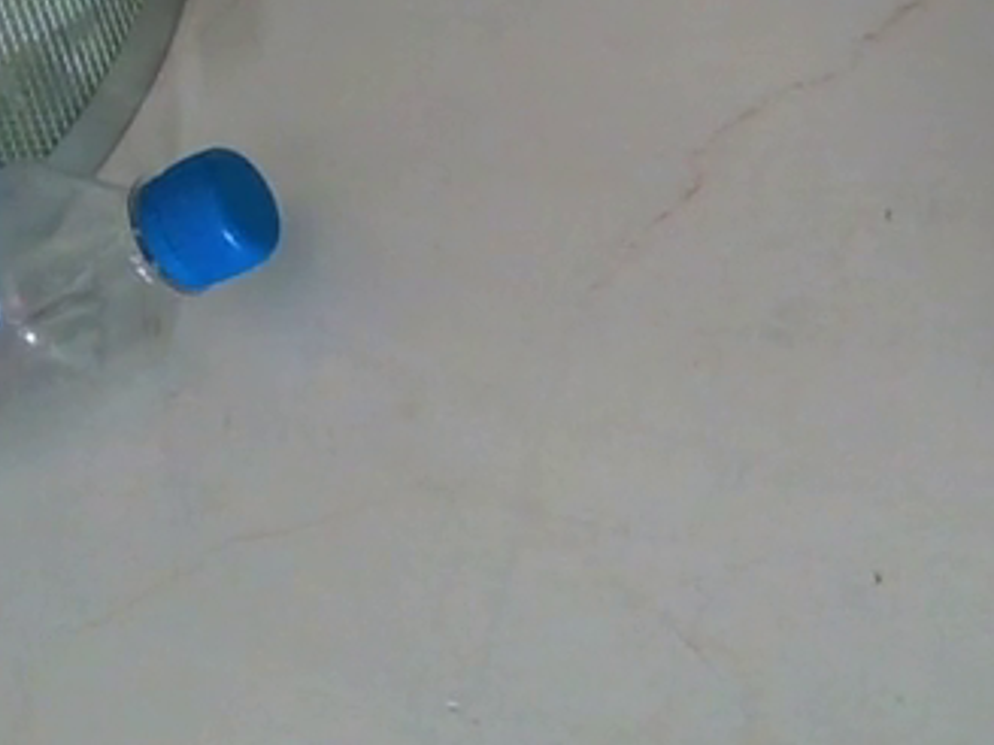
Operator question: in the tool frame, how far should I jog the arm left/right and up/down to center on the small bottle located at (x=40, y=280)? left: 0.116 m / down: 0.066 m
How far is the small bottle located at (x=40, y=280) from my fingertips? ~0.213 m
